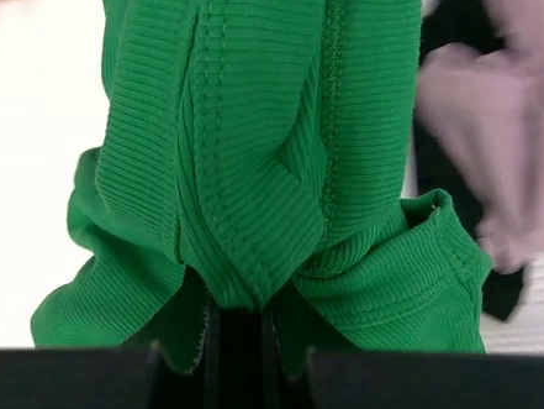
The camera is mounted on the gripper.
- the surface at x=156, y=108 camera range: 10 cm
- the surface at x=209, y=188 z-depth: 10 cm
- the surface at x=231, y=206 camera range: 10 cm
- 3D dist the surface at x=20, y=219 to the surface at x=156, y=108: 33 cm
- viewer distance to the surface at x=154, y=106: 10 cm
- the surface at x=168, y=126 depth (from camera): 10 cm
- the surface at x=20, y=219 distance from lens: 38 cm
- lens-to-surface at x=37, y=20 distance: 39 cm
